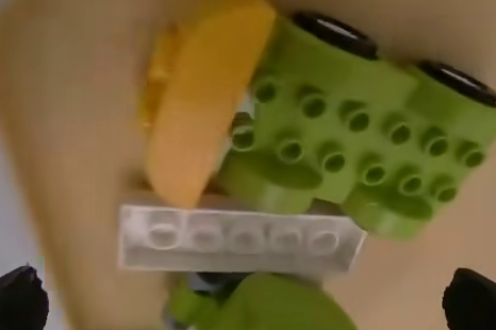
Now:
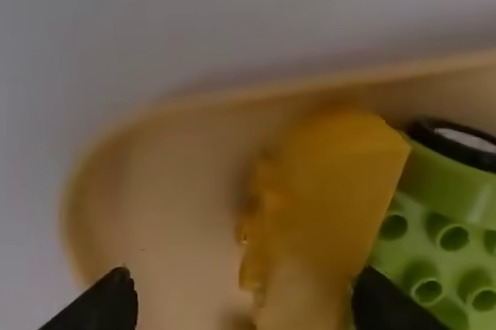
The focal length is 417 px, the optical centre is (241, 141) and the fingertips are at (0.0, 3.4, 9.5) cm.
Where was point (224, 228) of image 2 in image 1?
[129, 93]
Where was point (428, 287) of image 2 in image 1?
[291, 148]
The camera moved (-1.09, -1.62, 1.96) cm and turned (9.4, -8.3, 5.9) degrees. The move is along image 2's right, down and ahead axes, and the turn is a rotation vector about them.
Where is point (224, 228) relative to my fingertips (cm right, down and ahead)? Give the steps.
In image 1: (129, 93)
Lens distortion: small
With the camera's turn undone = (129, 93) rotated by (-9.4, 8.3, -5.9) degrees = (191, 170)
Shift in y = 170 − 228 = -58 px
Pixels from centre = 170 − 141 = 29 px
Depth = (focal length × move down − pixels from centre × move ahead) / shift = (417 × (-1.62) − 29 × 1.96) / (-58) = (-675.54 − 56.84) / (-58) = -732.38 / (-58) = 12.6 cm
Right of the camera = (x − centre x) × depth / focal length = (224 − 241) × 12.6 / 417 = -0.5 cm
Down from the camera = (y − centre y) × depth / focal length = (228 − 141) × 12.6 / 417 = 2.6 cm
From the fingertips = (right, down, depth) − fingertips = (-0.5, 2.6, 12.6) − (0.0, 3.4, 9.5) = (-0.5, -0.8, 3.1) cm
Would the fingertips close on that exact spot? no
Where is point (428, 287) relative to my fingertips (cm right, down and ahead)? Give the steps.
In image 1: (291, 148)
Lens distortion: small
With the camera's turn undone = (291, 148) rotated by (-9.4, 8.3, -5.9) degrees = (359, 210)
Shift in y = 210 − 287 = -77 px
Pixels from centre = 210 − 141 = 69 px
Depth = (focal length × move down − pixels from centre × move ahead) / shift = (417 × (-1.62) − 69 × 1.96) / (-77) = (-675.54 − 135.24) / (-77) = -810.78 / (-77) = 10.5 cm
Right of the camera = (x − centre x) × depth / focal length = (428 − 241) × 10.5 / 417 = 4.7 cm
Down from the camera = (y − centre y) × depth / focal length = (287 − 141) × 10.5 / 417 = 3.7 cm
From the fingertips = (right, down, depth) − fingertips = (4.7, 3.7, 10.5) − (0.0, 3.4, 9.5) = (4.7, 0.3, 1.0) cm
Would the fingertips close on that exact spot? maybe
